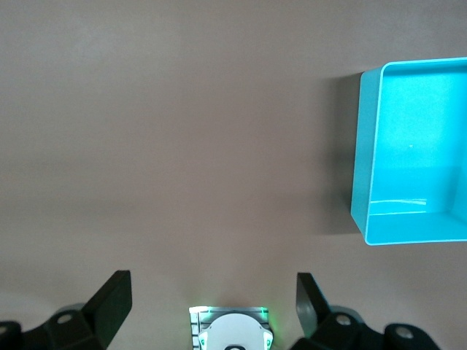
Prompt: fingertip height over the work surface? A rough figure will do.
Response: 0.43 m

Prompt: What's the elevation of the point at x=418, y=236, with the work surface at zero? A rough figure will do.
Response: 0.08 m

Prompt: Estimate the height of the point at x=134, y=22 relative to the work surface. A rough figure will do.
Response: 0.00 m

